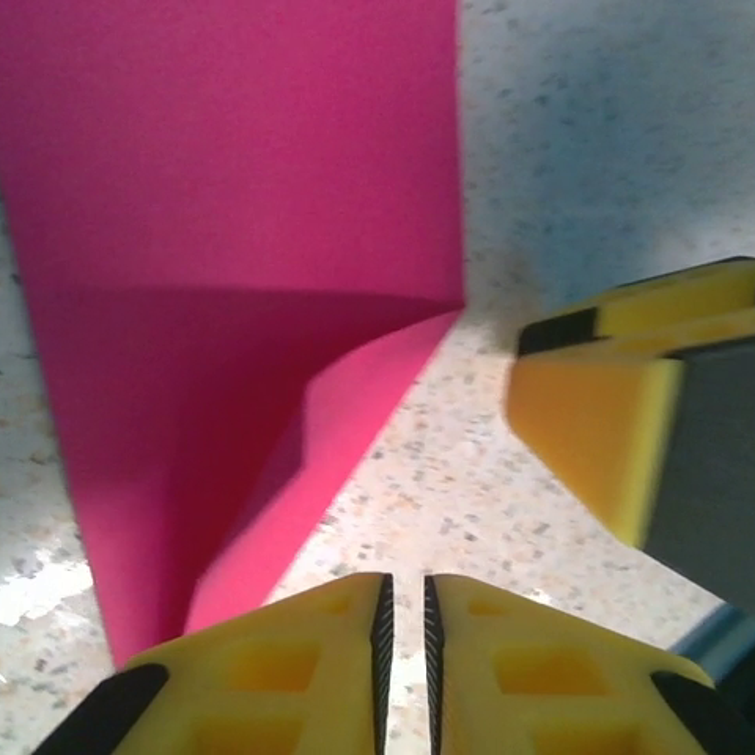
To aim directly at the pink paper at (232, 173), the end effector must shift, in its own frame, up.
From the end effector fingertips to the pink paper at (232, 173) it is 8 centimetres.
